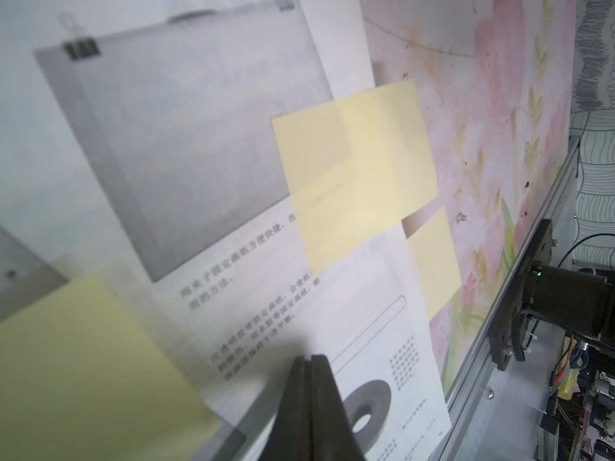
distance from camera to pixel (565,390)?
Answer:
585mm.
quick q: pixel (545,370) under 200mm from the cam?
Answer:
No.
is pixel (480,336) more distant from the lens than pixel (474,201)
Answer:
Yes.
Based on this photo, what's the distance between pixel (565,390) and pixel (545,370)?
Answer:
185mm.
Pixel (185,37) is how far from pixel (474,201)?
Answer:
207mm.
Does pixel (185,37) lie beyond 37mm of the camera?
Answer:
Yes.
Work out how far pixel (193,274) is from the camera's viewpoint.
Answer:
68mm.
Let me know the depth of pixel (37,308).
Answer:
49mm.
